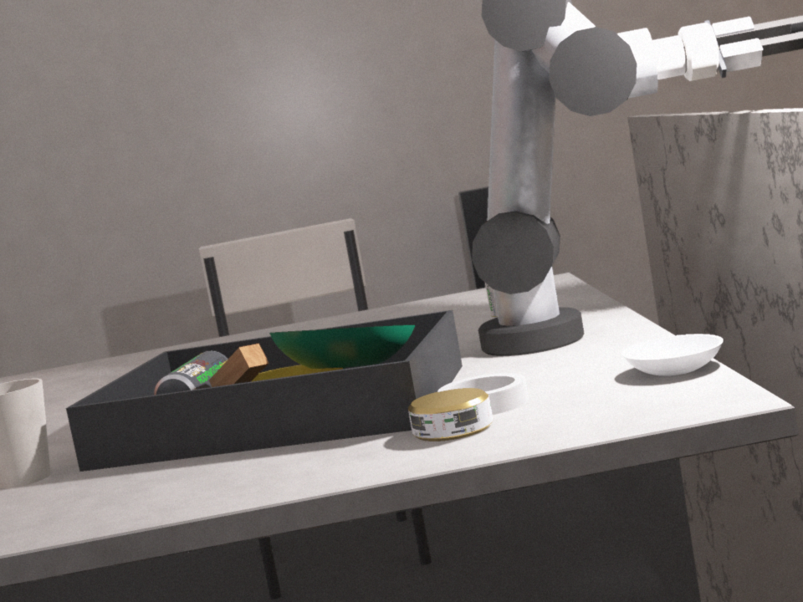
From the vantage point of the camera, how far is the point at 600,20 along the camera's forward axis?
15.342 feet

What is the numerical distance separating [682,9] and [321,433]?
3718mm

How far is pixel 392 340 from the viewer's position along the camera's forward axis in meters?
1.485

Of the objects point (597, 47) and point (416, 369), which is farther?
point (597, 47)

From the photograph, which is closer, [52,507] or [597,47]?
[52,507]

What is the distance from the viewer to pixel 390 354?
4.944 ft

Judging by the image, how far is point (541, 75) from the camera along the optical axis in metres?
1.626

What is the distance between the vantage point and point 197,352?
1719 mm

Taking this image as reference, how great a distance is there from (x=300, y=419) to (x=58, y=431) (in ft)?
1.534

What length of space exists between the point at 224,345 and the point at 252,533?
552 mm

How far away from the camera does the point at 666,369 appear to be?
1.388 metres

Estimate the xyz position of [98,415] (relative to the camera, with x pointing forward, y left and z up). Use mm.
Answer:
(1439, 340, -128)

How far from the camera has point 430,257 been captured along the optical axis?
4677 mm

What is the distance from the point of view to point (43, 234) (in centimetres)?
445.3

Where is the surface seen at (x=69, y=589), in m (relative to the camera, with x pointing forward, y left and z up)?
(3.484, 0.900, -0.785)

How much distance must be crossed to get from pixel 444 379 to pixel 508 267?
202mm

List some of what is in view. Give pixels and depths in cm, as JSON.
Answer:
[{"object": "can", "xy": [450, 414], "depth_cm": 129.4}, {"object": "bowl", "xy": [672, 350], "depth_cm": 146.9}]
